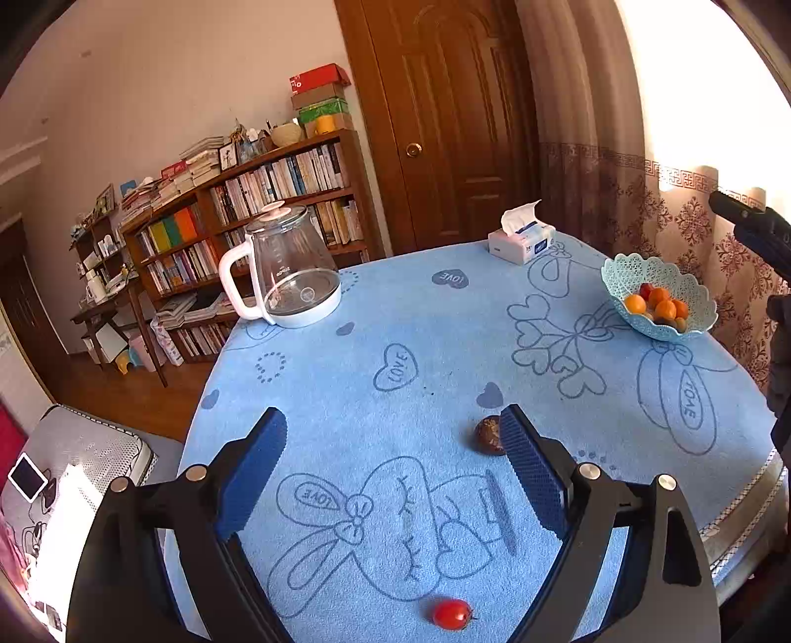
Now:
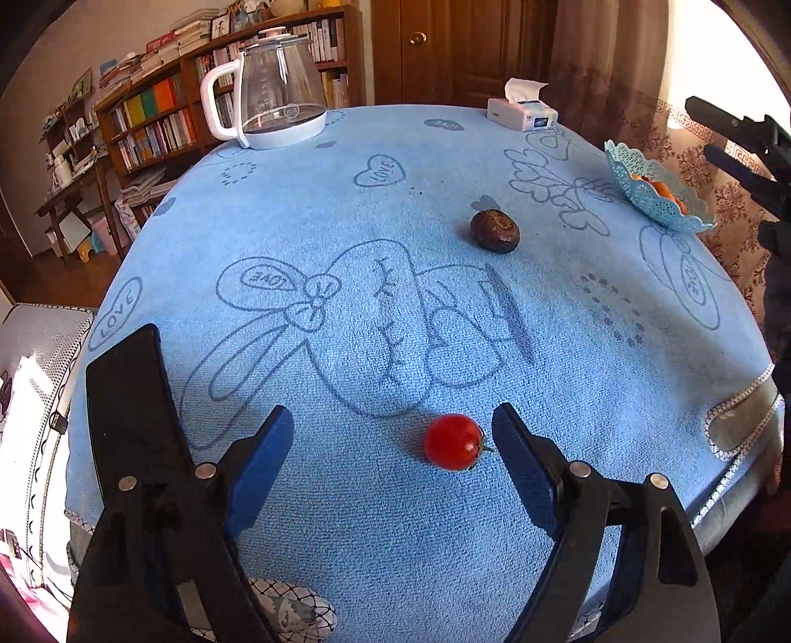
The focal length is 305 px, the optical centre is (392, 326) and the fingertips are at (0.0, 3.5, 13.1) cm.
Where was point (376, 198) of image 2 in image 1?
[394, 406]
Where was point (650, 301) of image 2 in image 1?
[640, 456]
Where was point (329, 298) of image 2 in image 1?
[365, 517]
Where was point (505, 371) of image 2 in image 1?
[493, 564]
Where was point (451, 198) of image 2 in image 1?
[458, 395]
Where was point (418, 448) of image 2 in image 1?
[431, 619]
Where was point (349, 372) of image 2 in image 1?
[384, 573]
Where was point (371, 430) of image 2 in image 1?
[400, 608]
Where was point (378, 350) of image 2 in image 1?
[403, 558]
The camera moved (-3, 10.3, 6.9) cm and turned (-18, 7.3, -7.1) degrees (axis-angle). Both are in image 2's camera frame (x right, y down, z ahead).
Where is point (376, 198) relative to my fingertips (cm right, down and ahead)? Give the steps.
Match in image 1: (394, 406)
Lens distortion: too large to triangulate
Estimated depth ≈ 27.5 cm
Right of the camera ≈ -1.6 cm
Down from the camera ≈ -12.3 cm
Offset = (right, down, depth) - fingertips = (-1.6, -12.3, 27.5) - (0.0, 3.5, 13.1) = (-1.6, -15.8, 14.4) cm
Would the fingertips close on that exact spot? no
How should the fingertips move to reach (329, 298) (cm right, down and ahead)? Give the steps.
Match in image 1: (365, 517)
Lens distortion: too large to triangulate
Estimated depth ≈ 19.7 cm
Right of the camera ≈ -4.2 cm
Down from the camera ≈ -1.9 cm
Offset = (right, down, depth) - fingertips = (-4.2, -1.9, 19.7) - (0.0, 3.5, 13.1) = (-4.2, -5.4, 6.6) cm
Would the fingertips close on that exact spot? no
